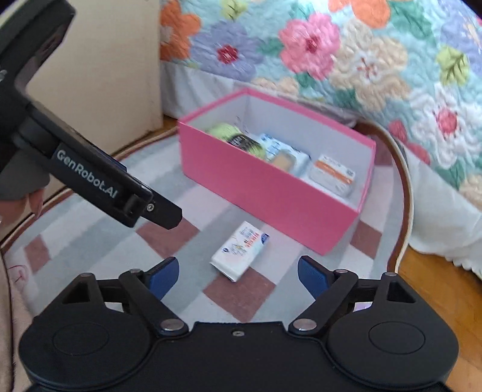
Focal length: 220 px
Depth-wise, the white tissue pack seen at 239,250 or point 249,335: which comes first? point 249,335
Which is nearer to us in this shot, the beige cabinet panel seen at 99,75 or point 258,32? beige cabinet panel seen at 99,75
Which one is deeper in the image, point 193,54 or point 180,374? point 193,54
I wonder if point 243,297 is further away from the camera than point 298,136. no
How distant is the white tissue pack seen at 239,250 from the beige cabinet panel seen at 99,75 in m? 0.377
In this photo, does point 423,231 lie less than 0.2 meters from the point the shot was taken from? no
